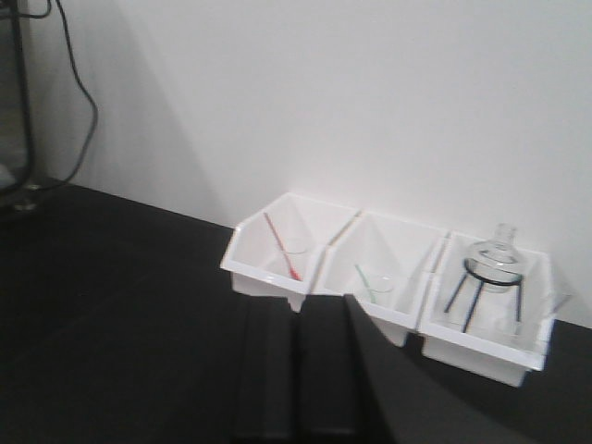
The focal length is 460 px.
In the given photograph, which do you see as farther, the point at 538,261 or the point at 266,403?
the point at 538,261

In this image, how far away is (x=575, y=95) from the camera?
650mm

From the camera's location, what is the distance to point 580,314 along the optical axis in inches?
29.45

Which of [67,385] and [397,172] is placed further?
[397,172]

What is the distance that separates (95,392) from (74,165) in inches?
28.88

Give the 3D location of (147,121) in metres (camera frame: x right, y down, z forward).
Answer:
(-0.320, -0.186, 0.989)

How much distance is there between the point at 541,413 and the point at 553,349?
15.4 centimetres

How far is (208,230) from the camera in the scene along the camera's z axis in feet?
3.167

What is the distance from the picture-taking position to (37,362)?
0.580 m

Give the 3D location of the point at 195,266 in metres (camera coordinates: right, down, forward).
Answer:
(-0.181, 0.108, 0.828)

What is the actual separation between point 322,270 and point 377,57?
0.357 meters

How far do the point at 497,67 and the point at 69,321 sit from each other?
0.723 metres

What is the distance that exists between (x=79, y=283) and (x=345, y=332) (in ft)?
2.449

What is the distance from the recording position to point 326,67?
0.787 m

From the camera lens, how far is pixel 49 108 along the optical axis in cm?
109.8

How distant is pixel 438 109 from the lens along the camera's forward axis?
73.3 cm

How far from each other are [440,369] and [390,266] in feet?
0.783

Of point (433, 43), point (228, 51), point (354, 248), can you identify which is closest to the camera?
point (433, 43)

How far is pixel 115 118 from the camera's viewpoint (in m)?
1.024

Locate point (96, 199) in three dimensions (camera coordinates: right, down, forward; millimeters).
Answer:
(-464, -20, 1071)

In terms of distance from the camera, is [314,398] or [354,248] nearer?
[314,398]

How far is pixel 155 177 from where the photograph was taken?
3.381 ft

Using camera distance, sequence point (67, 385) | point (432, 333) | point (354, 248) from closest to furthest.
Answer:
point (67, 385) < point (432, 333) < point (354, 248)
